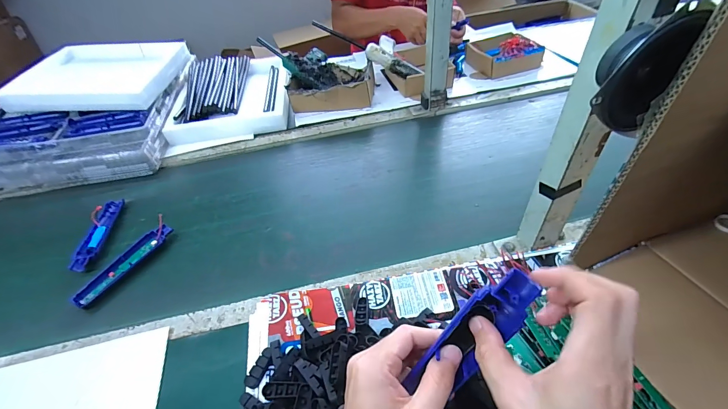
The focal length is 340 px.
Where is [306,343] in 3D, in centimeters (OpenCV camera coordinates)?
(-7.2, 17.4, 42.8)

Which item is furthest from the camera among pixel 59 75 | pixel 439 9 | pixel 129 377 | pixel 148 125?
pixel 59 75

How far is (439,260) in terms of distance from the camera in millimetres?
537

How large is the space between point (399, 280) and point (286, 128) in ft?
1.698

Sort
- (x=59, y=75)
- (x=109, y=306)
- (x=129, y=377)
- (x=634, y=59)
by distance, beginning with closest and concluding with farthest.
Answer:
(x=634, y=59) < (x=129, y=377) < (x=109, y=306) < (x=59, y=75)

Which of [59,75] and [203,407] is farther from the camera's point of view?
[59,75]

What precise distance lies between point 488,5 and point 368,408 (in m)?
2.461

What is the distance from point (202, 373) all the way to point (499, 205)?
1.725ft

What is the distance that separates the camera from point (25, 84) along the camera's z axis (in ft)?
2.898

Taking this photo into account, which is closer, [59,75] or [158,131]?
[158,131]

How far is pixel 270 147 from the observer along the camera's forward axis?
0.816 m

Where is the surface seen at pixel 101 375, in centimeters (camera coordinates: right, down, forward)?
(-33.9, 22.1, 44.1)

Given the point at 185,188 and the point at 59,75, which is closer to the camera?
the point at 185,188

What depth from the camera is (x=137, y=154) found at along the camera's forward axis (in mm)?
736

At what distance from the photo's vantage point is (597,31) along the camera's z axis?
1.070ft

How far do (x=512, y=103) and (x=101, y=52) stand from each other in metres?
1.190

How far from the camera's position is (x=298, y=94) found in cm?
84.7

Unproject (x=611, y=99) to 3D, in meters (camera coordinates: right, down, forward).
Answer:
(0.209, -0.089, 0.290)

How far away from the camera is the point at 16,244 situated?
0.681 meters

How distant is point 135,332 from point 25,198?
1.653ft

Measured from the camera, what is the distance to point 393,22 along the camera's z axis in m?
1.032

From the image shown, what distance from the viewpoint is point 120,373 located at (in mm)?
443

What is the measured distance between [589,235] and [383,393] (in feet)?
0.990
